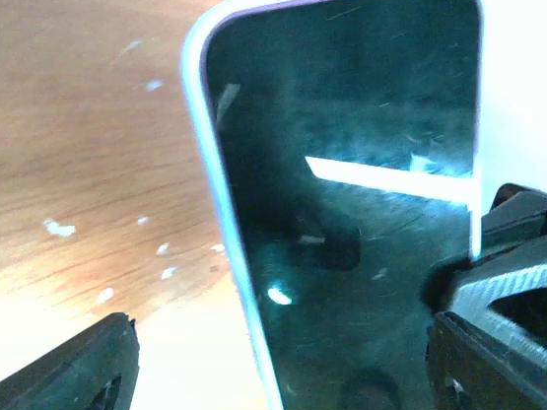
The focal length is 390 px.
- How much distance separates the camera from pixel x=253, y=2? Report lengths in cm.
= 7.9
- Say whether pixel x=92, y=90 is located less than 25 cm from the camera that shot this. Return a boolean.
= true
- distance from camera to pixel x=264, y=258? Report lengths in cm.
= 10.1
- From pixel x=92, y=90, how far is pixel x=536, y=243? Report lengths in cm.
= 17.1
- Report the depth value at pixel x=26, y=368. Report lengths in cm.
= 6.6
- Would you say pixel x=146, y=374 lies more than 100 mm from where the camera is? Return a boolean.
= true
